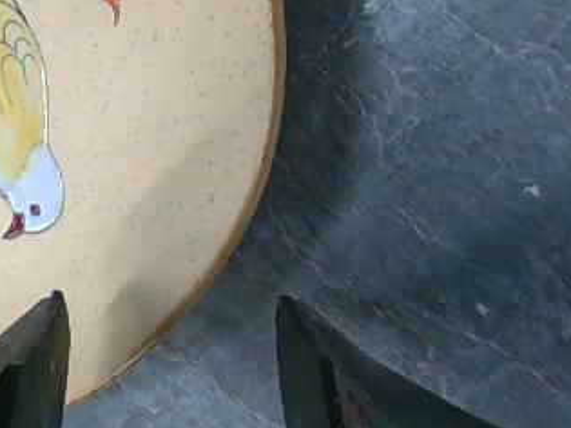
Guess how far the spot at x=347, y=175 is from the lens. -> about 153 millimeters
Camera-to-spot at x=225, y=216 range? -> about 140 millimeters
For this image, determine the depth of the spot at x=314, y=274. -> about 160 millimeters
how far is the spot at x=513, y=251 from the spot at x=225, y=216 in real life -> about 56 millimeters
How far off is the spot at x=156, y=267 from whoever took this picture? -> about 153 millimeters
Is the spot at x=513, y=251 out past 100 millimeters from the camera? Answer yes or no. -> yes
